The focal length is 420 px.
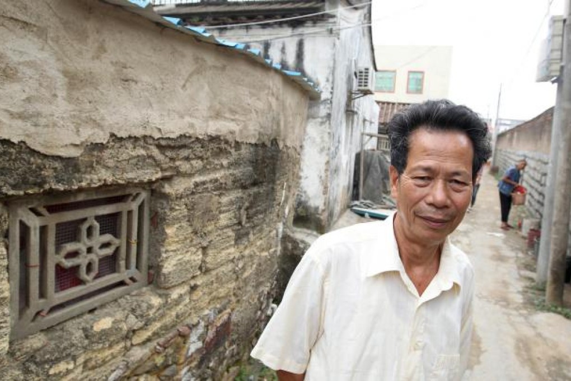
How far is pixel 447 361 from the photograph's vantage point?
1.50m

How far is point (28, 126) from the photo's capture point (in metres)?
1.59

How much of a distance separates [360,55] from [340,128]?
2223mm

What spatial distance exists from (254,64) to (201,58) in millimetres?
770

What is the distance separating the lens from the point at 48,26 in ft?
5.38

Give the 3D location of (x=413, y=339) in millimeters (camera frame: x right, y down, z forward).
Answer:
(443, 514, 1441)

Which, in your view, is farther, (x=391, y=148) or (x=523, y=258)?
(x=523, y=258)

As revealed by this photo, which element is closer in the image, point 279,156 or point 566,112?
point 279,156

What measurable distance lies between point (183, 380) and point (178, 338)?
33 cm

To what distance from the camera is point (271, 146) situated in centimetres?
386

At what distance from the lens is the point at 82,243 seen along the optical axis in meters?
2.06

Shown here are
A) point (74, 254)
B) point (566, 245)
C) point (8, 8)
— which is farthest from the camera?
point (566, 245)

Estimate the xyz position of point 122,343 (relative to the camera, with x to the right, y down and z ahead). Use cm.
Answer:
(-89, 83, 229)

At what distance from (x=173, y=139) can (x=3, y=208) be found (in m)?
0.98

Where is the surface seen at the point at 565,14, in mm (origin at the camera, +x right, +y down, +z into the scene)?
(3562, -2242, 5324)

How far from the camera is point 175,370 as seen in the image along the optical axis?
2.73 meters

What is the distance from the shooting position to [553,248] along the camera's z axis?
528cm

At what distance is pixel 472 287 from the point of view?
171cm

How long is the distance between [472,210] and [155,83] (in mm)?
11087

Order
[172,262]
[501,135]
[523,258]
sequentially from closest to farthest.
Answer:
1. [172,262]
2. [523,258]
3. [501,135]

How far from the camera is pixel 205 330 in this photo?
3039 mm

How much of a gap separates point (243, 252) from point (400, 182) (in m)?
2.17

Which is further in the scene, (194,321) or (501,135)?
(501,135)
